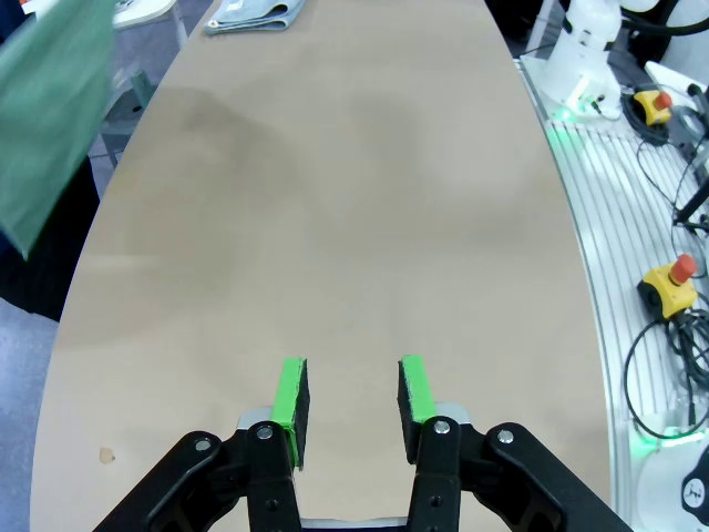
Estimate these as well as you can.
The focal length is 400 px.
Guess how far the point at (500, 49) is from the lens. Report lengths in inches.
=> 24.1 inches
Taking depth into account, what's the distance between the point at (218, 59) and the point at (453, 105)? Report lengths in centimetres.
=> 39.5 centimetres
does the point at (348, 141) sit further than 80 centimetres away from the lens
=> no
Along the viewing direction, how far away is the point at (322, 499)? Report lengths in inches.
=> 12.1 inches
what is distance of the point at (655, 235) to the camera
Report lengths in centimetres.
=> 60.5 centimetres
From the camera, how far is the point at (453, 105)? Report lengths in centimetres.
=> 52.8 centimetres
